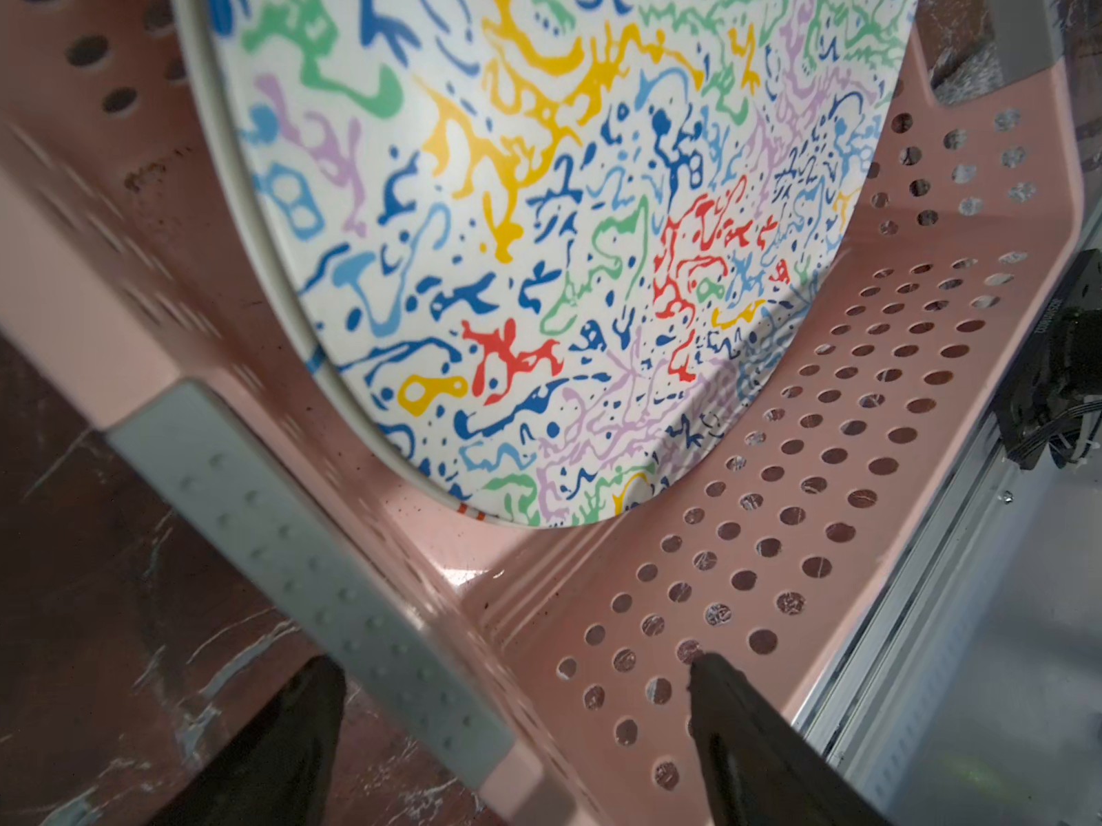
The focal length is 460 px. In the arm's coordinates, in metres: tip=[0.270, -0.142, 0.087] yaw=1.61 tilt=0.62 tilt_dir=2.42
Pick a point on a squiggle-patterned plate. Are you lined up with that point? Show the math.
Squiggle-patterned plate: at (558, 191)
Going straight down, the gripper lands at: (423, 561)
Gap right in the picture ~ 0.019 m
Gap up in the picture ~ 0.099 m
Picture right, in the arm's axes = (cos(yaw), sin(yaw)) = (cos(1.61), sin(1.61)) = (-0.039, 0.999)
Picture up, in the arm's axes = (-sin(yaw), cos(yaw)) = (-0.999, -0.039)
Move = gap right * picture right + gap up * picture up = 0.019 * (-0.039, 0.999) + 0.099 * (-0.999, -0.039) = (-0.100, 0.015) m
New position = tip + move = (0.270, -0.142) + (-0.100, 0.015) = (0.170, -0.127) m
Distance to move = sqrt((-0.100)**2 + 0.015**2) = 0.101 m
Lined up (within 0.02 m)? 0.101 >= 0.02, so no
